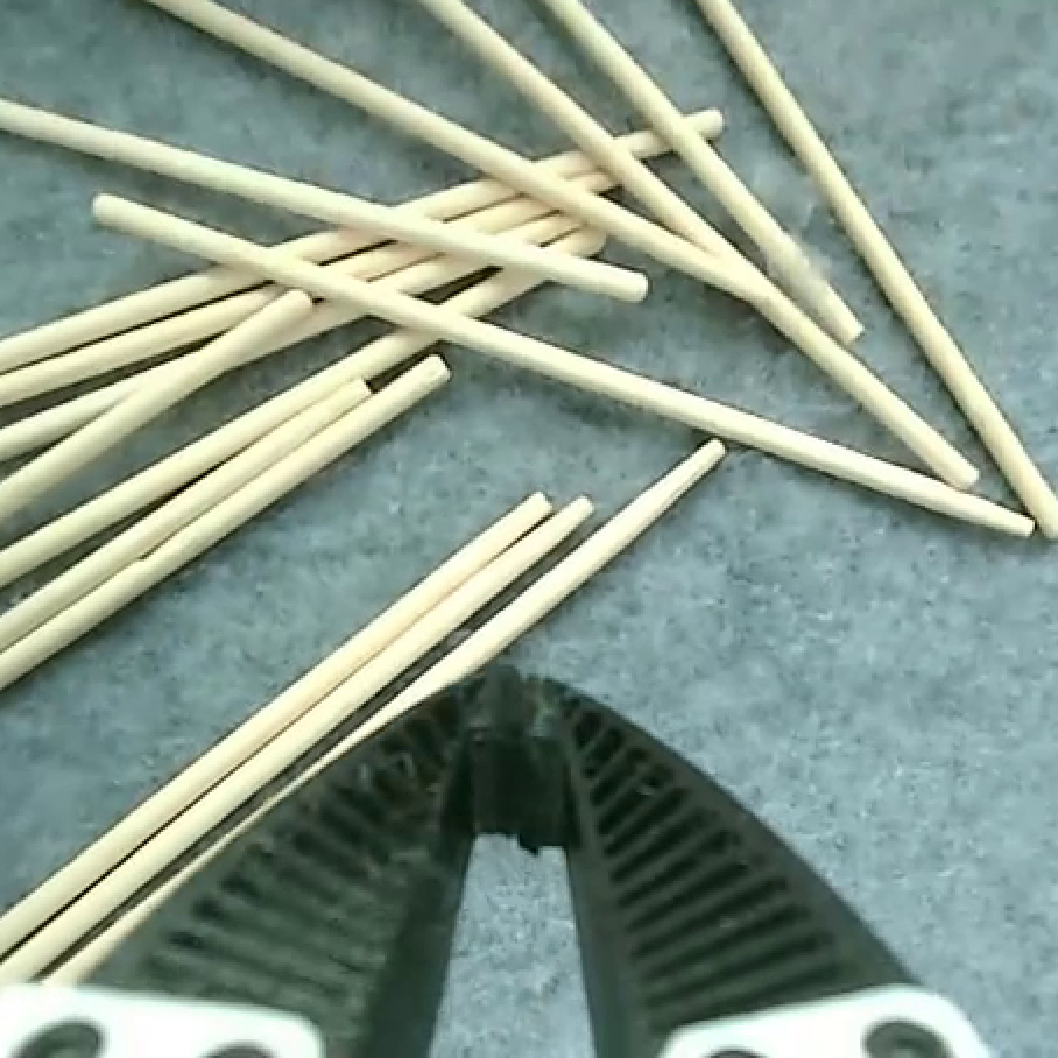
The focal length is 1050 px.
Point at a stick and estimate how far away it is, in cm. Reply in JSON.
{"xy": [138, 220], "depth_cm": 20.5}
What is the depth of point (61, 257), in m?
0.207
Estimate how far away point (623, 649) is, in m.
0.204
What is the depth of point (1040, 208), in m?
0.217
